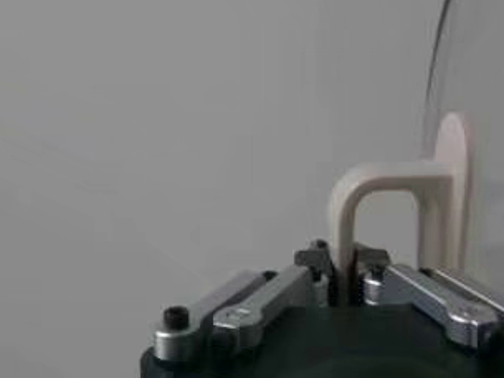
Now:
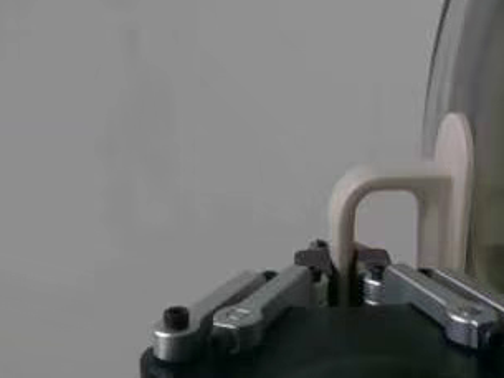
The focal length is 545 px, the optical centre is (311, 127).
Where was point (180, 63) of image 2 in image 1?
out of view
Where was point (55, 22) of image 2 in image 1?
out of view
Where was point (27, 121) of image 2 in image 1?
out of view
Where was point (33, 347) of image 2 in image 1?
out of view
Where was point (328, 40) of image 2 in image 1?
out of view
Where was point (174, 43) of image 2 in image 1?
out of view
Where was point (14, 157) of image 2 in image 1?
out of view
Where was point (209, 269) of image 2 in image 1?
out of view
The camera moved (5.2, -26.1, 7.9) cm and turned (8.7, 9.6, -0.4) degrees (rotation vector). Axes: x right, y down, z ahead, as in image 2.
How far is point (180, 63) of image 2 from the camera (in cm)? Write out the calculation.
Same point in image 1: out of view, so can't triangulate
Estimated depth ≈ 48.2 cm
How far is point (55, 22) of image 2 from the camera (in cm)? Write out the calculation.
Same point in image 1: out of view, so can't triangulate
Estimated depth ≈ 48.1 cm
